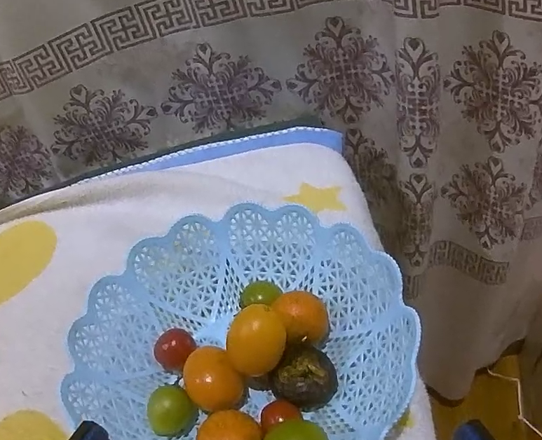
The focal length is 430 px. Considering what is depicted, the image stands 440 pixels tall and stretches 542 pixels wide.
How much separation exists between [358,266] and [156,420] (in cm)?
15.9

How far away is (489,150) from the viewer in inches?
18.58

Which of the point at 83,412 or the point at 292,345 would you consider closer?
the point at 83,412

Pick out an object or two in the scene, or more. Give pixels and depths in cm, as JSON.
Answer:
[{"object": "light blue lattice basket", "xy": [205, 253], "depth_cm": 31.6}]

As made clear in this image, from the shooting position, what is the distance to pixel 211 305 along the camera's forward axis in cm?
31.1

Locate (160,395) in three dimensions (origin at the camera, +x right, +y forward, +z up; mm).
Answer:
(-68, 238, -103)

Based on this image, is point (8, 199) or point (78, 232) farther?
point (8, 199)

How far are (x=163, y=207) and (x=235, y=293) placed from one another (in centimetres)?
14.6

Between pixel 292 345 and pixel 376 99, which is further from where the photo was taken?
pixel 376 99

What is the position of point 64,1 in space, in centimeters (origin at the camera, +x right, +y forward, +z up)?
(-22.7, 40.2, 25.7)

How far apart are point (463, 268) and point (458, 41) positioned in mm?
346

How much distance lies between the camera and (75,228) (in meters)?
0.44

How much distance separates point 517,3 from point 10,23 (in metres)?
0.54

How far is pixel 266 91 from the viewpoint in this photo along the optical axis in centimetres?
51.3

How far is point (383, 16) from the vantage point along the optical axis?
43.1cm

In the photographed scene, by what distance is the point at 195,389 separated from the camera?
235 millimetres

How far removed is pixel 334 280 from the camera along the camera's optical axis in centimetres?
28.5

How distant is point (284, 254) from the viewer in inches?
12.11
